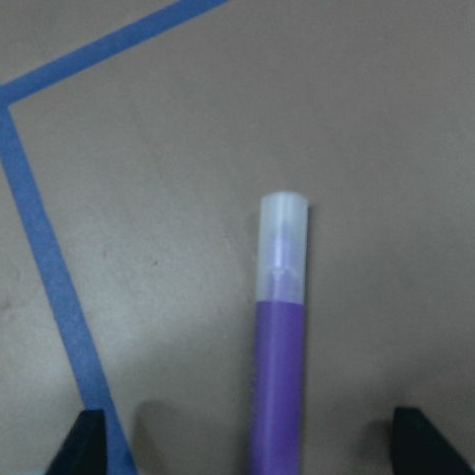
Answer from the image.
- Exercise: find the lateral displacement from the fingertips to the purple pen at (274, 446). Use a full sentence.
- Laterally, the purple pen lies away from the gripper tips by 0.6 cm to the right.
